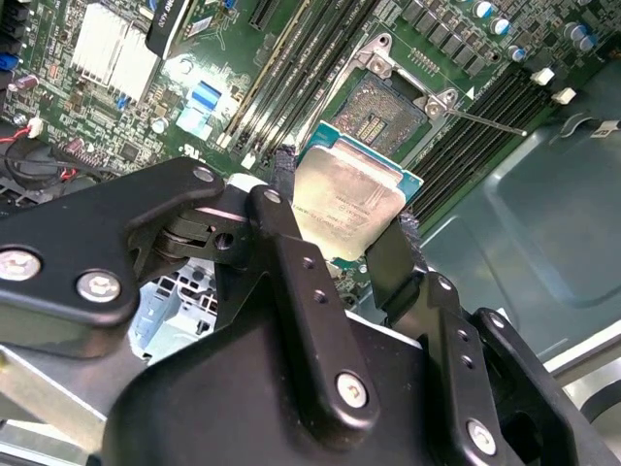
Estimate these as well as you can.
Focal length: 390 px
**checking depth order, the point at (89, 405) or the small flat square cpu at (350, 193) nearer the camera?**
The point at (89, 405), by the look of it.

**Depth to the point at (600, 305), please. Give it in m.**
The depth is 0.165 meters.

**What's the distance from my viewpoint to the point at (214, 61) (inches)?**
9.4 inches from the camera.

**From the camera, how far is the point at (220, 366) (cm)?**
Roughly 6.3 centimeters.

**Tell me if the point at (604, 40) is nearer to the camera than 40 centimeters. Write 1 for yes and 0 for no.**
1

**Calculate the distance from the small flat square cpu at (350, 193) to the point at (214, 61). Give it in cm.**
15.3 centimeters or so.

